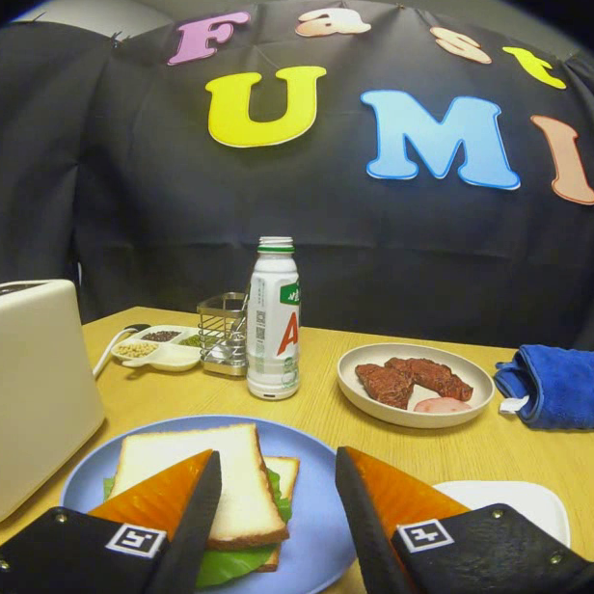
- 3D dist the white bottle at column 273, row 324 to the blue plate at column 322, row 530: 0.238 m
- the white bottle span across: 0.058 m
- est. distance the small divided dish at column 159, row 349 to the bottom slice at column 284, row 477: 0.332 m
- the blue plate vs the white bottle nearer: the blue plate
